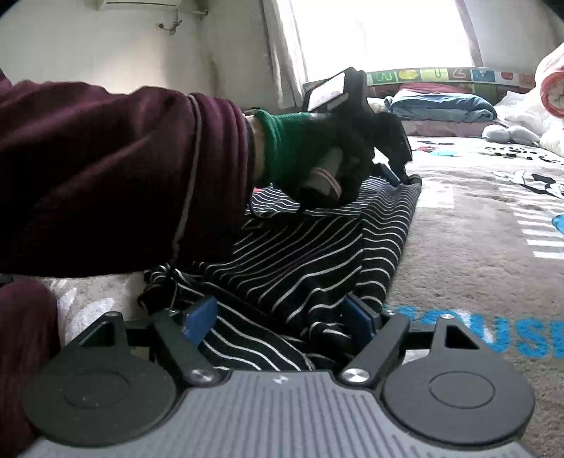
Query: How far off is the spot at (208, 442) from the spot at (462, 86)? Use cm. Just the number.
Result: 185.0
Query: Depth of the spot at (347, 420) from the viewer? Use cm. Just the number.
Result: 4.2
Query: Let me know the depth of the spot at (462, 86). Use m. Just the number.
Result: 1.123
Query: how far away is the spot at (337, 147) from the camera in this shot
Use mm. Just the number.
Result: 255
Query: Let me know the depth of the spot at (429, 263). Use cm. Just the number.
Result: 18.3
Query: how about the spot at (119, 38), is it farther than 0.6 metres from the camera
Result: yes
